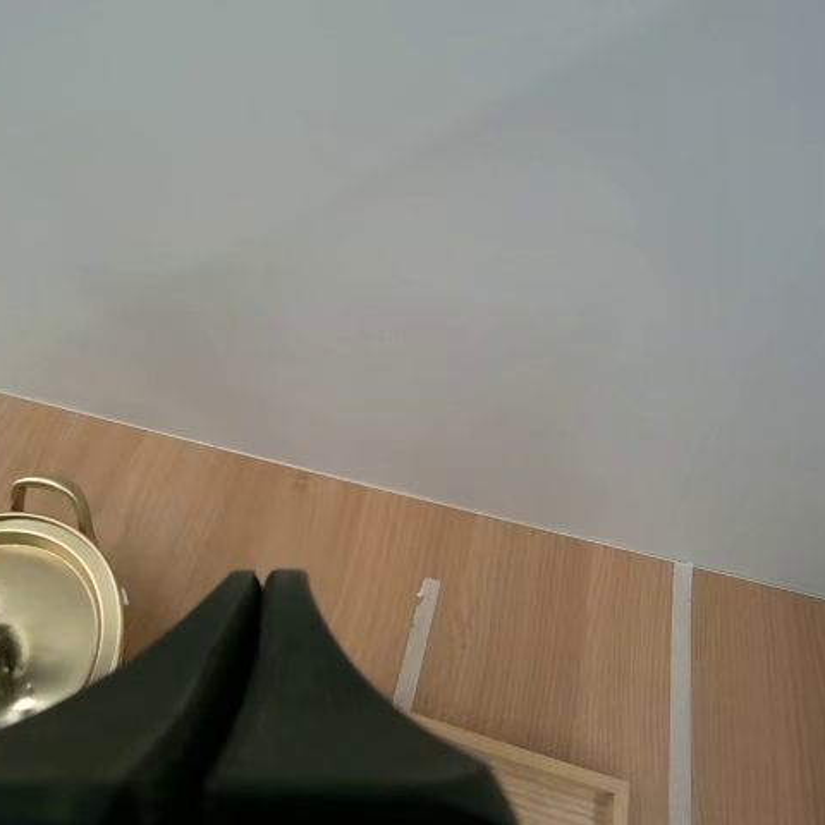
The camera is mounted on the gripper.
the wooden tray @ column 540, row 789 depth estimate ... 37.4 centimetres
